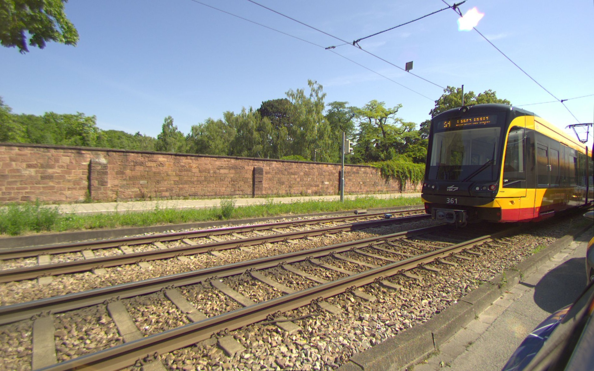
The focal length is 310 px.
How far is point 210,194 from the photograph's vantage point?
48.8 feet

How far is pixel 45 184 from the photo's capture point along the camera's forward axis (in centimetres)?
1088

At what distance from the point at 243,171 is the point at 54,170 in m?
7.80

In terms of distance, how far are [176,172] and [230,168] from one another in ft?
8.83

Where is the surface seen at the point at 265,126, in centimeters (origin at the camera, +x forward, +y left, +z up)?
(4864, 436, 847)

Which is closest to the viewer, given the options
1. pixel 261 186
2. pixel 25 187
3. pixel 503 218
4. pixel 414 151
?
pixel 503 218

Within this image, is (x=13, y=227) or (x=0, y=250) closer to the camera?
(x=0, y=250)

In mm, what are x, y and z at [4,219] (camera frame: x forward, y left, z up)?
(6268, 5883, -731)

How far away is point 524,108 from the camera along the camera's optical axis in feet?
25.7

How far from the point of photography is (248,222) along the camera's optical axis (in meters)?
9.37

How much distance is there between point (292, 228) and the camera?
29.8 feet

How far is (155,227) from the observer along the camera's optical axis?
7.64 metres

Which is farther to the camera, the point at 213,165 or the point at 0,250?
the point at 213,165

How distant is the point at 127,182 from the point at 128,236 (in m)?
6.23

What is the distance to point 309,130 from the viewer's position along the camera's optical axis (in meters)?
38.6

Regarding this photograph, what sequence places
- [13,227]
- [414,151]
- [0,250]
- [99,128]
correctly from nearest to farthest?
[0,250]
[13,227]
[414,151]
[99,128]

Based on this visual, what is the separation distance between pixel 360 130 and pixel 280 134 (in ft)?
64.0

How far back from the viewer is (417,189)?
25.9ft

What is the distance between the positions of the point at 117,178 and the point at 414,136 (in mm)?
11102

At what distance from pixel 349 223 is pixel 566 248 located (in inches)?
214

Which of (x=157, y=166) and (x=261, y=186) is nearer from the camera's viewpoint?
(x=157, y=166)

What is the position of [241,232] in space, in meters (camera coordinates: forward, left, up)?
(8.24, 1.38, -1.31)

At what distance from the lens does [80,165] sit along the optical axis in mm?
11548
